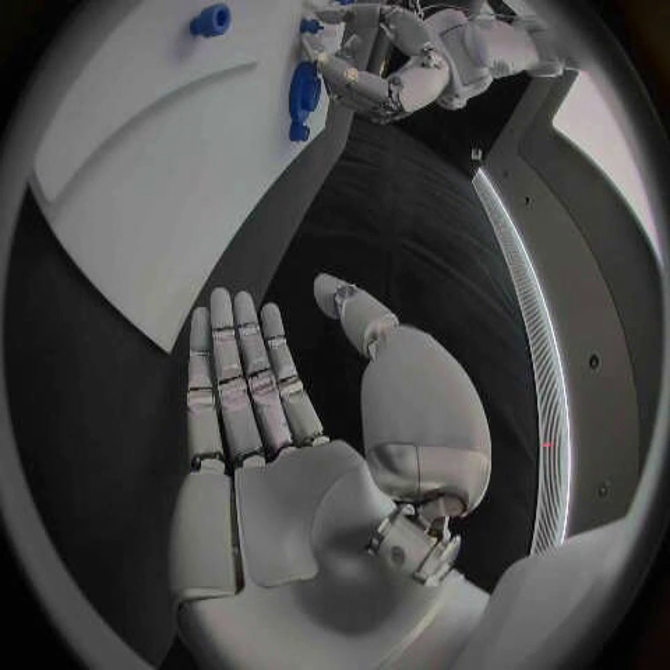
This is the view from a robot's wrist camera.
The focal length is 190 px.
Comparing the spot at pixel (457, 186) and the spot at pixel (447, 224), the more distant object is the spot at pixel (457, 186).
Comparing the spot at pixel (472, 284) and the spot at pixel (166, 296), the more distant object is the spot at pixel (472, 284).
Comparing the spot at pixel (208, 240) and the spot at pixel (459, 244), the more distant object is the spot at pixel (459, 244).
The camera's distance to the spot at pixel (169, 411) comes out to 125 mm.
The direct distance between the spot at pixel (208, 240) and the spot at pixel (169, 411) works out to 124 mm.
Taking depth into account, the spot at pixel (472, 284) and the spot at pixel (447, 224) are 456 mm apart.
